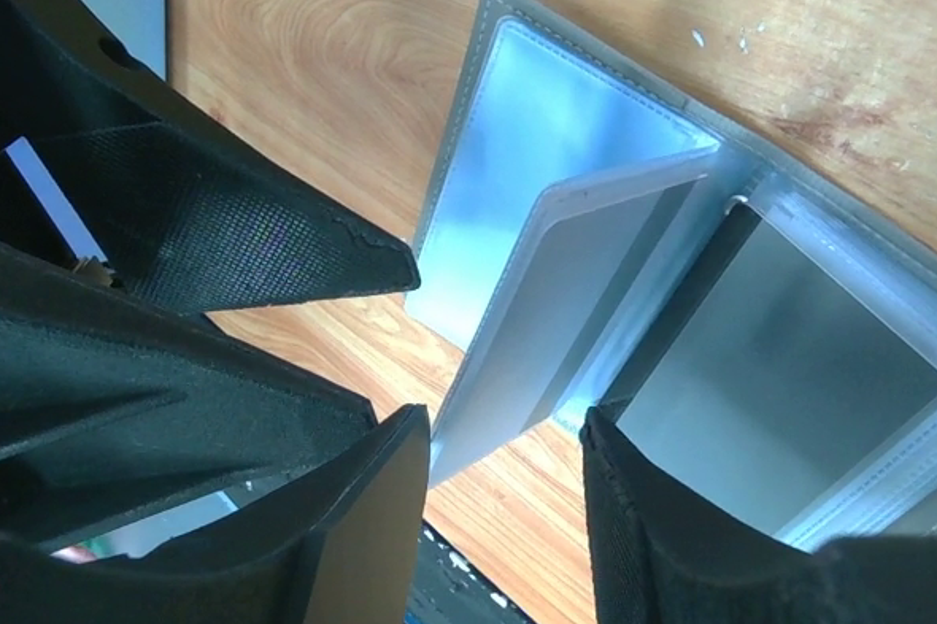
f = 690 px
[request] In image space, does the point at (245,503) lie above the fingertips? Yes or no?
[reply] No.
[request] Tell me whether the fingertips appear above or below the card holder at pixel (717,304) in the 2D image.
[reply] Below.
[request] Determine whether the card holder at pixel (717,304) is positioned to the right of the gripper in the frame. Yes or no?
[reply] Yes.
